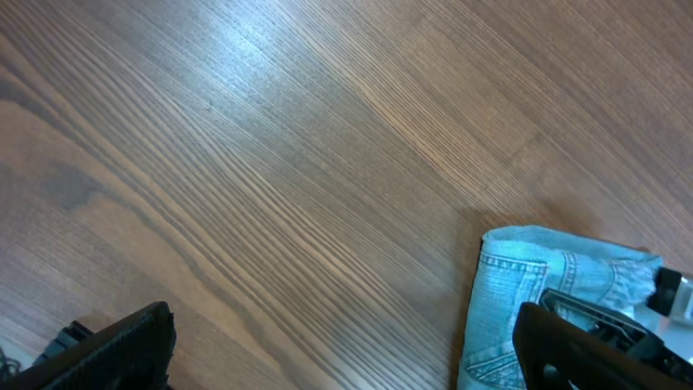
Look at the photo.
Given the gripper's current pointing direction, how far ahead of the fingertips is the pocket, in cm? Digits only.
19
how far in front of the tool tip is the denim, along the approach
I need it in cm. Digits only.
20
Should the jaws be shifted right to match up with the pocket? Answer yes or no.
Yes.
